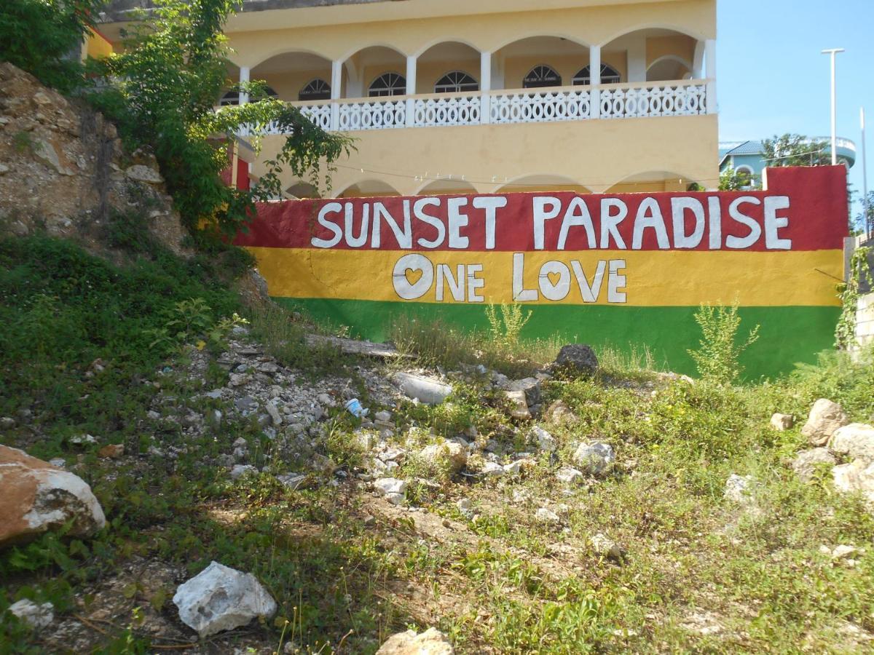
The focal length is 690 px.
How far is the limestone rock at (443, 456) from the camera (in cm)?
463.7
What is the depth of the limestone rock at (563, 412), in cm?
564.1
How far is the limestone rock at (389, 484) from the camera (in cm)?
427.7
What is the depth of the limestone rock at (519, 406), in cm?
567.6
